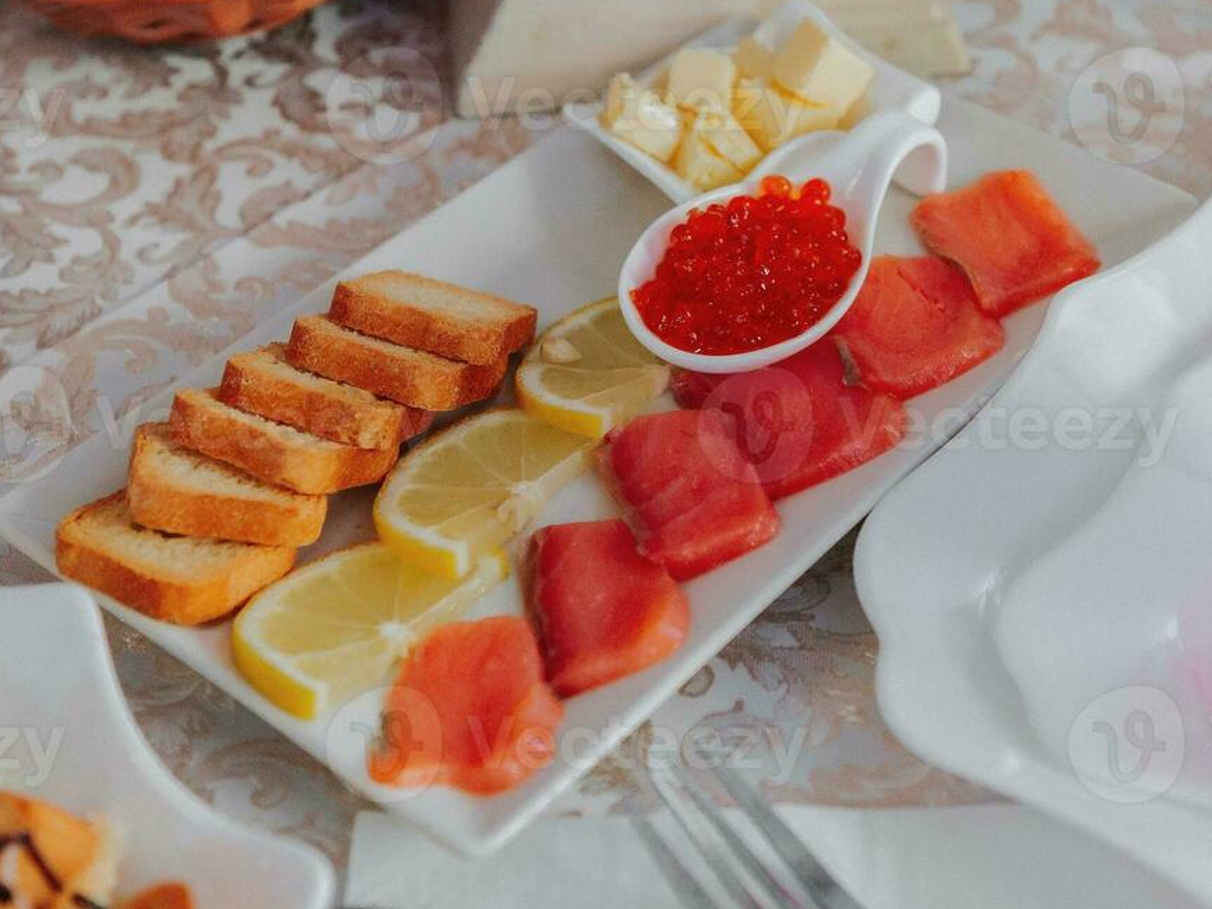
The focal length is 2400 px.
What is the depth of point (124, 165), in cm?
72.9
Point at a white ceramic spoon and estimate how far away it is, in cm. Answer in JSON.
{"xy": [851, 196], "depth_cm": 66.0}
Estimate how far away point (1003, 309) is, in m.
0.640
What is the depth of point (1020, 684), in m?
0.510
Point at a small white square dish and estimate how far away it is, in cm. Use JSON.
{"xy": [772, 35], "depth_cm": 71.4}
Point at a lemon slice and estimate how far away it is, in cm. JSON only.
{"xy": [346, 623], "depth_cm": 55.7}
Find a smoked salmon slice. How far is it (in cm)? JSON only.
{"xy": [800, 418], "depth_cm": 59.9}
